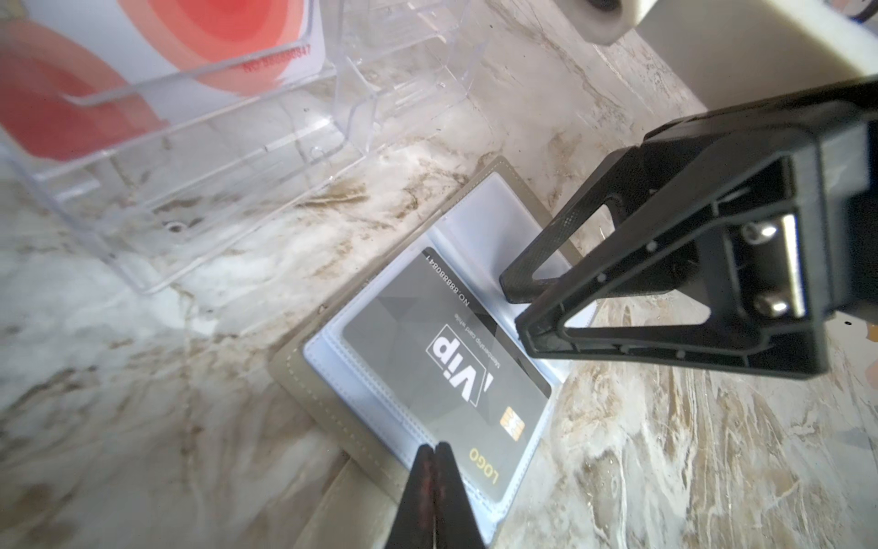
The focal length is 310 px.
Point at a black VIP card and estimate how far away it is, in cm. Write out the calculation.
Location: (425, 334)
Endpoints: (383, 288), (524, 447)
Span in the image = √((524 - 383)² + (447 - 288)²) = 213 px
Physical span ≈ 8.7 cm
Distance = focal length · physical span / span in the image = 310 · 8.7 / 213 = 12.7 cm
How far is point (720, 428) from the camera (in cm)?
21.7
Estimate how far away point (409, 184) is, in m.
0.154
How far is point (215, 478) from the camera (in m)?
0.088
